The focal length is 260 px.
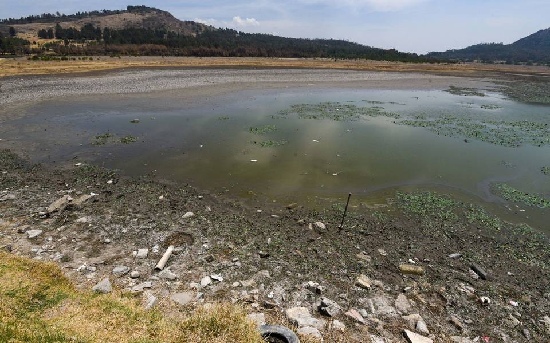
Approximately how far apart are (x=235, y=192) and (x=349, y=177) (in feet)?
14.8

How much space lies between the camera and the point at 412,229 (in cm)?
723

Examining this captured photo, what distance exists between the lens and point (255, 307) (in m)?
4.59

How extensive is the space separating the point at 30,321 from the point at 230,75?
131 feet

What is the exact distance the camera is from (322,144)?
13.8 metres

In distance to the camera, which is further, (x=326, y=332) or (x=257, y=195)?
(x=257, y=195)

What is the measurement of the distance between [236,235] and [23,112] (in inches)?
775

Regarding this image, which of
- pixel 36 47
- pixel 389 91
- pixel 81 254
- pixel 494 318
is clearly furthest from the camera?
pixel 36 47

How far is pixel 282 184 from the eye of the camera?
31.2 feet

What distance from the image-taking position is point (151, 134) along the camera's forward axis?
14.5 metres

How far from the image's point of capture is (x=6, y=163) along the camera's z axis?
392 inches

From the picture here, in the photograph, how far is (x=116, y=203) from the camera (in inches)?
303

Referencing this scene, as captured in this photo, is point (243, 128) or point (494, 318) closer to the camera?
point (494, 318)

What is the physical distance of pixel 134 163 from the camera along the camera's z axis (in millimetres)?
10750

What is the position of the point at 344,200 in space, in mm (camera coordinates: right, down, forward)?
(2254, 954, 8594)

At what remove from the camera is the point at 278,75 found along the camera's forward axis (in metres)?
41.9

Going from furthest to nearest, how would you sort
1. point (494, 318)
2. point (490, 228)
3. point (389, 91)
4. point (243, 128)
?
point (389, 91) → point (243, 128) → point (490, 228) → point (494, 318)

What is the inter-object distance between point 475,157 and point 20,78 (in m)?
42.3

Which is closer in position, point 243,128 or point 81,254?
point 81,254

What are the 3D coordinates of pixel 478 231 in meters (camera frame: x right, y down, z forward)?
(5.64, 1.67, 7.29)

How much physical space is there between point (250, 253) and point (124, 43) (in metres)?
92.3

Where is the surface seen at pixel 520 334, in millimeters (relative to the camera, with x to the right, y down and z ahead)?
(4174, 2767, 4477)

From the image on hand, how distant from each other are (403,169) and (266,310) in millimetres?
9019
